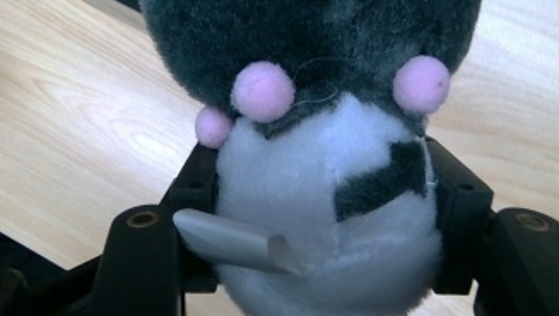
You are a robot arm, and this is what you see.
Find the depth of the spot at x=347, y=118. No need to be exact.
0.07 m.

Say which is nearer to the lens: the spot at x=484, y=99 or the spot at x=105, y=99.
The spot at x=484, y=99.

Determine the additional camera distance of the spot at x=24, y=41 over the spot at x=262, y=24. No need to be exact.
0.24 m.

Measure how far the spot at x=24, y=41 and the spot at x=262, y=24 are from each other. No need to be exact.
0.32 m.

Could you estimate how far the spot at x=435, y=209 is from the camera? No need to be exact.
0.08 m.

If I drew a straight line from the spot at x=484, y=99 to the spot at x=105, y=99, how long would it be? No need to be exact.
0.29 m.

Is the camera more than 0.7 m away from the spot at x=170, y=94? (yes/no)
No.

